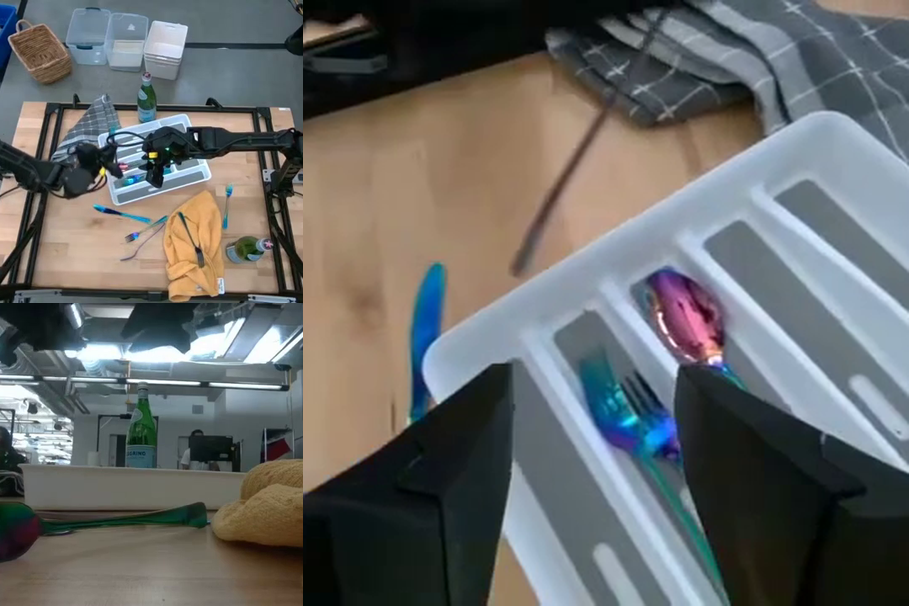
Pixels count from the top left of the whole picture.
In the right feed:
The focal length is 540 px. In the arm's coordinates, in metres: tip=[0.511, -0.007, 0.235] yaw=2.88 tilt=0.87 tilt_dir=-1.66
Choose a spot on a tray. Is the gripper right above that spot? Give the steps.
Tray: at (633, 412)
Going straight down, the gripper lands at: (644, 517)
Error right in the image ~ -0.002 m
Error up in the image ~ 0.056 m
Image right, in the arm's axes = (cos(yaw), sin(yaw)) = (cos(2.88), sin(2.88)) = (-0.966, 0.259)
Image up, in the arm's axes = (-sin(yaw), cos(yaw)) = (-0.259, -0.966)
Move = error right * image right + error up * image up = -0.002 * (-0.966, 0.259) + 0.056 * (-0.259, -0.966) = (-0.013, -0.055) m
New position = tip + move = (0.511, -0.007) + (-0.013, -0.055) = (0.498, -0.062) m
Distance to move = sqrt((-0.013)**2 + (-0.055)**2) = 0.057 m
Lined up (within 0.02 m)? 0.057 >= 0.02, so no
